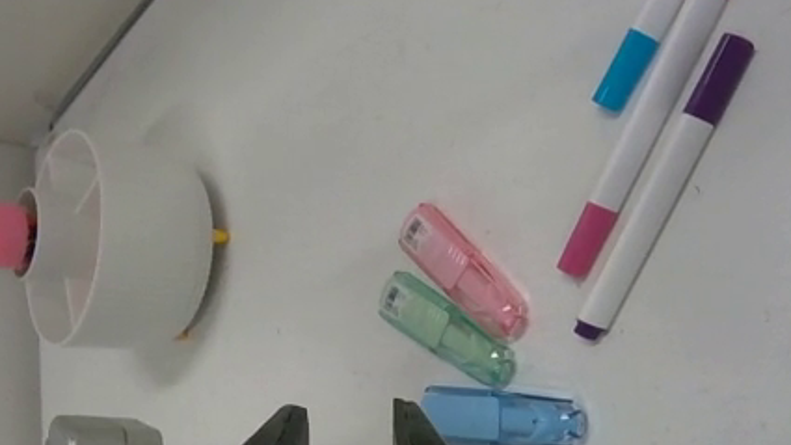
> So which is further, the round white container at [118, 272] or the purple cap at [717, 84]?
The round white container is further.
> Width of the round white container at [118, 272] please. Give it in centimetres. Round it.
Best guess: 11 cm.
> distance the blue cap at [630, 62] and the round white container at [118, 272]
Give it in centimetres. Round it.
Roughly 32 cm.
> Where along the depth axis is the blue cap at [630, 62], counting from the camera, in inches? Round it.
That's 11 in.
